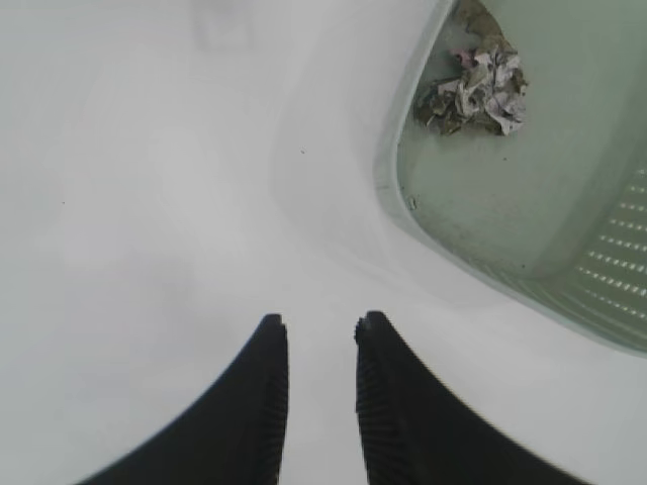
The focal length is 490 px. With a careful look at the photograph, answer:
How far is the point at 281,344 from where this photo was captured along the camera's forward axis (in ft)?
0.330

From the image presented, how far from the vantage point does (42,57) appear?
243mm

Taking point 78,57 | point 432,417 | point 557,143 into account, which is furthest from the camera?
point 557,143

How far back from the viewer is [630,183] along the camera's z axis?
26.7 centimetres

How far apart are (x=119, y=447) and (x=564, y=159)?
0.275 metres

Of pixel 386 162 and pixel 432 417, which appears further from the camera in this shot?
pixel 386 162

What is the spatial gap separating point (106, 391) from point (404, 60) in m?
0.227

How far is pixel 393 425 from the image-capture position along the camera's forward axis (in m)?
0.074

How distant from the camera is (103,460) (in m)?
0.251

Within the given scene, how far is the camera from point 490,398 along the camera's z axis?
0.889 feet

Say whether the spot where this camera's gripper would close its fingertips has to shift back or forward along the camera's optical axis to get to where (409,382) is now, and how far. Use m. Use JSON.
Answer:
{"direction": "back", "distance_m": 0.036}

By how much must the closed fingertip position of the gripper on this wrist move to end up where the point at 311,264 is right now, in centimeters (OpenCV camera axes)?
(-0.6, -0.4, 13.9)

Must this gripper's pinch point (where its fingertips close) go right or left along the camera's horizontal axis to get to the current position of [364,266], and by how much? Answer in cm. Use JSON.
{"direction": "right", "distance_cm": 2.2}

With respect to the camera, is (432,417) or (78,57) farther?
(78,57)

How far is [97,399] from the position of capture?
0.249 metres

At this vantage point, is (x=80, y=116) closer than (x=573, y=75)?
Yes

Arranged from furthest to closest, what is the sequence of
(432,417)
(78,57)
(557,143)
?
(557,143), (78,57), (432,417)

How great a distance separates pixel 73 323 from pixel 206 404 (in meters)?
0.199

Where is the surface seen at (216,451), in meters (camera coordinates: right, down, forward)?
(-0.014, 0.030, 0.066)

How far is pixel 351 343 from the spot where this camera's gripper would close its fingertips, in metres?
0.148

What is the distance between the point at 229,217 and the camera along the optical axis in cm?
25.5

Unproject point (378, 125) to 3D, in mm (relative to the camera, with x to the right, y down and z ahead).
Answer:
(28, -51, 261)

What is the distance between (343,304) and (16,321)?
0.161m

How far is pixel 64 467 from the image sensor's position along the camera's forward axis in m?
0.249

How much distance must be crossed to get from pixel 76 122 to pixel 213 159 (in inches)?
2.67

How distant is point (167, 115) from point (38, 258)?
94 millimetres

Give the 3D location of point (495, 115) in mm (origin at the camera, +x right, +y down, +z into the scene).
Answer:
(82, -52, 241)
